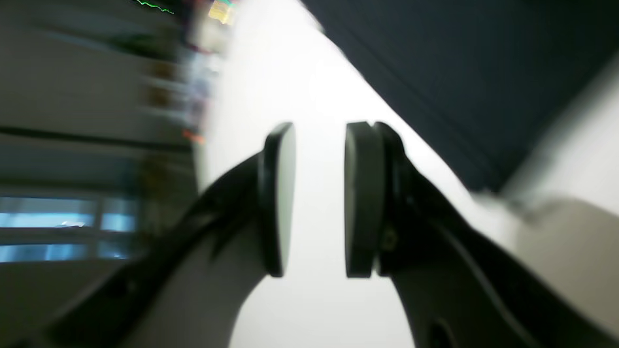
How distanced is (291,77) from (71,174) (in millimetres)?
3433

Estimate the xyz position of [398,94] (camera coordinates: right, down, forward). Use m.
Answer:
(0.064, -0.057, 0.250)

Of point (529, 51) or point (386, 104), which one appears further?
point (386, 104)

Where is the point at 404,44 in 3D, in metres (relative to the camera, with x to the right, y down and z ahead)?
(0.067, -0.091, 0.248)

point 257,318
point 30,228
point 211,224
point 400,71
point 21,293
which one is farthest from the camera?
point 30,228

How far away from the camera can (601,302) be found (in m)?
0.131

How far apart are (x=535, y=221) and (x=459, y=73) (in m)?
0.094

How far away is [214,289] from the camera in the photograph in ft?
0.251

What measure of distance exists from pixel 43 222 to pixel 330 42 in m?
3.494

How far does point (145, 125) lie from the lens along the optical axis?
11.697 feet

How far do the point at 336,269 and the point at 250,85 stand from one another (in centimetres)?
40.1

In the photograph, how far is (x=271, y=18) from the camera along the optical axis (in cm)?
53.8

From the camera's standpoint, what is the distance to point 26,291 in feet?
6.944

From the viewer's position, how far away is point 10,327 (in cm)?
195.1

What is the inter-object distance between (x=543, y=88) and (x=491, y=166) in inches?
1.71

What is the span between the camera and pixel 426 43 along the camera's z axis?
0.228 metres

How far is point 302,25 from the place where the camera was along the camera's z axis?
0.427 m

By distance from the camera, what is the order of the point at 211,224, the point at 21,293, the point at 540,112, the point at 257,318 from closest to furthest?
1. the point at 211,224
2. the point at 540,112
3. the point at 257,318
4. the point at 21,293

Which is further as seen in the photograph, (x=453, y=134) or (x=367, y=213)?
(x=453, y=134)

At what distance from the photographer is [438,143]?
8.37 inches

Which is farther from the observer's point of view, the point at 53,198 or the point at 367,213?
the point at 53,198

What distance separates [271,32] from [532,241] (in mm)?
473

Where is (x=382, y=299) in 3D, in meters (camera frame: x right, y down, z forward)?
(0.054, 0.092, 0.256)
